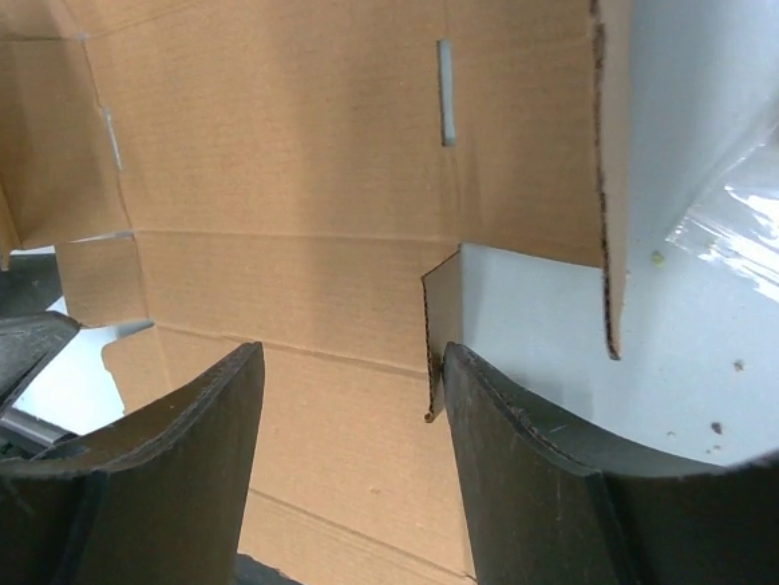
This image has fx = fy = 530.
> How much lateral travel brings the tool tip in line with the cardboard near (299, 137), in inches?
left by 0.7 in
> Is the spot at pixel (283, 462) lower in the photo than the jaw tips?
yes
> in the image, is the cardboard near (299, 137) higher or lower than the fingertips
higher
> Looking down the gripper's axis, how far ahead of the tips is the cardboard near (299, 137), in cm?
approximately 8.4 cm
